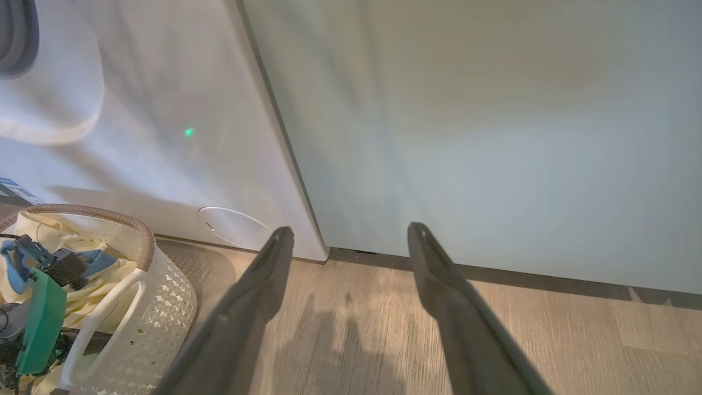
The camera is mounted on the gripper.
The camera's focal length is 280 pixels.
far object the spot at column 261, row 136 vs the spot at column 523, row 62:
spot at column 261, row 136
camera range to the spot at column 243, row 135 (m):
0.222
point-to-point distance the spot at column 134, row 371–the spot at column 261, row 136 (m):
0.291
